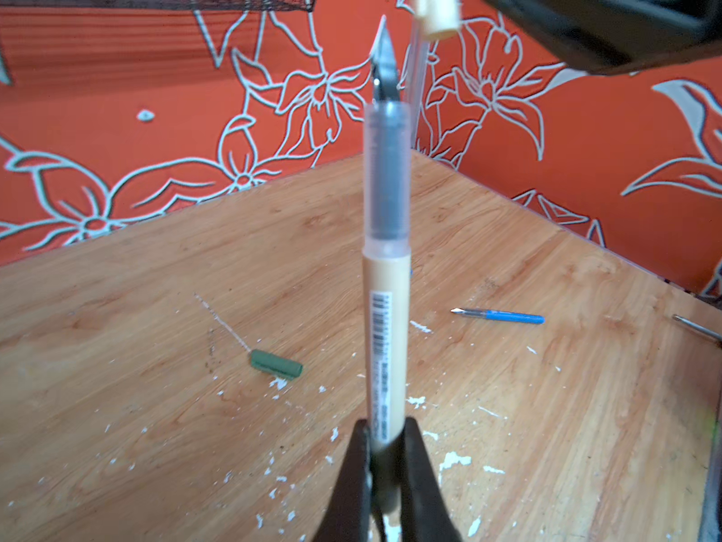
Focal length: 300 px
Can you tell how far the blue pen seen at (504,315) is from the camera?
15.4 in.
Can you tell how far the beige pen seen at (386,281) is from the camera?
2.8 in.
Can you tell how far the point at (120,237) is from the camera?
19.1 in.
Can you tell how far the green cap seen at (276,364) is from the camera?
13.3 in.
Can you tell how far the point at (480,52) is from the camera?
24.3 in.
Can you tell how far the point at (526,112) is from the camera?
23.4 in.
